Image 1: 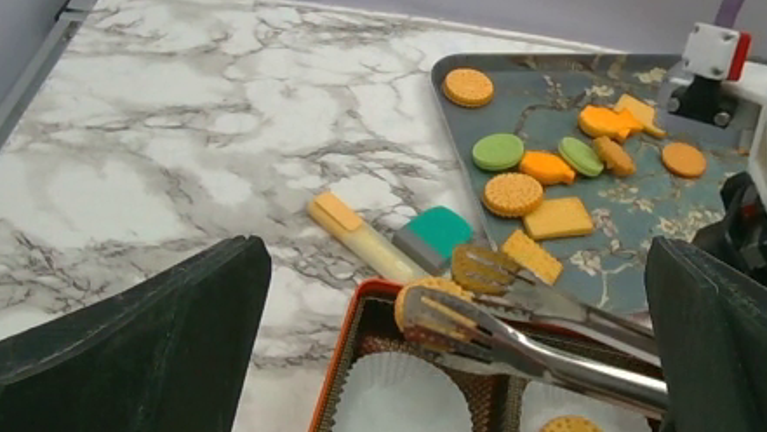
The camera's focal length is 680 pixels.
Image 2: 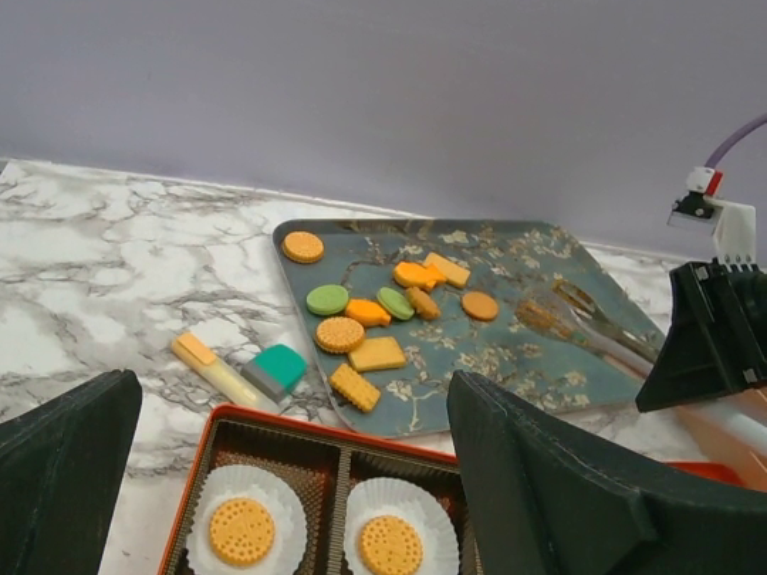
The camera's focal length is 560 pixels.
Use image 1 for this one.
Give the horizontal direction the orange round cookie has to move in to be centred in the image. Left
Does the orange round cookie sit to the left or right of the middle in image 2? Left
